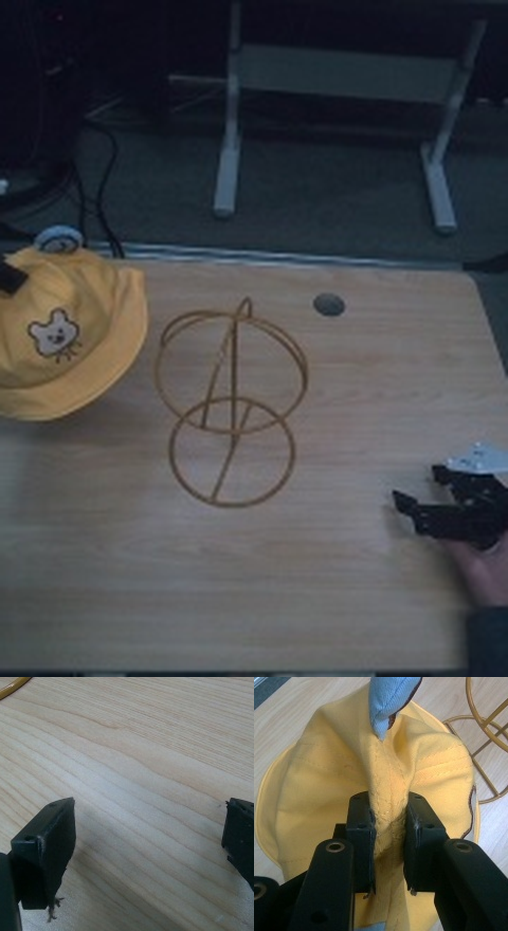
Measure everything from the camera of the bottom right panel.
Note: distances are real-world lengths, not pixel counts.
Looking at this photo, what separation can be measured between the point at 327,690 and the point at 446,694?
21.7cm

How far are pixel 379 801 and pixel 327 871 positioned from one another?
36 millimetres

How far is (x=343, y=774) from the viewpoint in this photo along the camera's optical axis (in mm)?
131

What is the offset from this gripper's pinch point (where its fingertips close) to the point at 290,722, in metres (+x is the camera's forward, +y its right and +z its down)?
(0.284, -0.163, -0.152)

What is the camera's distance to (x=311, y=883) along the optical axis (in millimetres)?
57

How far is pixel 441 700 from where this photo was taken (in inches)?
16.69

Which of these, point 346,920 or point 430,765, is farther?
point 430,765

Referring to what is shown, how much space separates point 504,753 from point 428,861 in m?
0.395

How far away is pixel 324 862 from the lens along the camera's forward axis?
2.57 inches

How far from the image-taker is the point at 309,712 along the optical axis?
404mm

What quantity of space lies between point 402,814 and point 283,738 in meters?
0.367

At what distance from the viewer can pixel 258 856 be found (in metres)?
0.349

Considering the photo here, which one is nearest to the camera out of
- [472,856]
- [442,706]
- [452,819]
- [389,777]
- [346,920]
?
[346,920]

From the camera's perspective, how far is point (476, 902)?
0.054 meters

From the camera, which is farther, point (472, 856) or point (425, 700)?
point (425, 700)

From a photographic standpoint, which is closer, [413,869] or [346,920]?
[346,920]

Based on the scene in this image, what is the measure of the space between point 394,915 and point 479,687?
1.509 feet

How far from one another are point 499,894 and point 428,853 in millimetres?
27

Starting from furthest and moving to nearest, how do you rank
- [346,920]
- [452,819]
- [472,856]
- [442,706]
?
[442,706]
[452,819]
[472,856]
[346,920]

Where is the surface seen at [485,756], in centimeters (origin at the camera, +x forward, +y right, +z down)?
(40.5, 17.7, -8.1)

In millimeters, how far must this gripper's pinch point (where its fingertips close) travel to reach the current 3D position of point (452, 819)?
34

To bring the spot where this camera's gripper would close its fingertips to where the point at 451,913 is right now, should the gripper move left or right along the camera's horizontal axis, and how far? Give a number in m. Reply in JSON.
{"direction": "right", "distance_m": 0.020}

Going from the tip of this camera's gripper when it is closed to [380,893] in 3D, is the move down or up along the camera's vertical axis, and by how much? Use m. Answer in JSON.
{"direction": "down", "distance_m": 0.029}

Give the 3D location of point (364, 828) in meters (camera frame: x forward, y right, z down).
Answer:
(0.078, -0.006, 0.008)

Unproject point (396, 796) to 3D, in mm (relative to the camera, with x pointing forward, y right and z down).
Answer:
(93, 6, -3)

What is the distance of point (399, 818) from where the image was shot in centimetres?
9.5

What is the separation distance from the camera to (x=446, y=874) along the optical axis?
0.071 m
